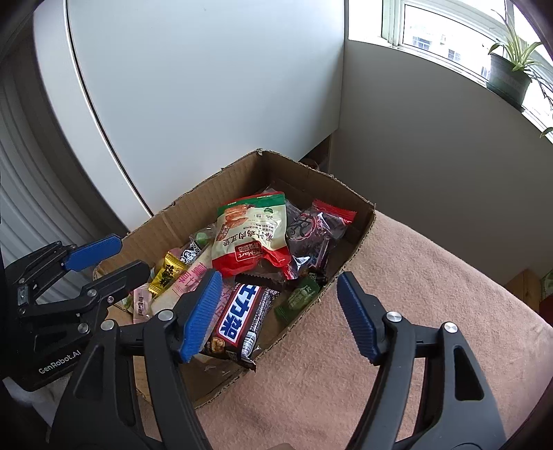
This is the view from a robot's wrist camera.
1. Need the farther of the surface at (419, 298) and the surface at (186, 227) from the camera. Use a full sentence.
Of the two, the surface at (419, 298) and the surface at (186, 227), the farther is the surface at (186, 227).
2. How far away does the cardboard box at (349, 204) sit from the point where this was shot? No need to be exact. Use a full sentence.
Looking through the camera, the cardboard box at (349, 204) is about 212 millimeters away.
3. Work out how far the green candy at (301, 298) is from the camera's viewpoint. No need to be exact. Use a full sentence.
The green candy at (301, 298) is at a depth of 193 millimeters.
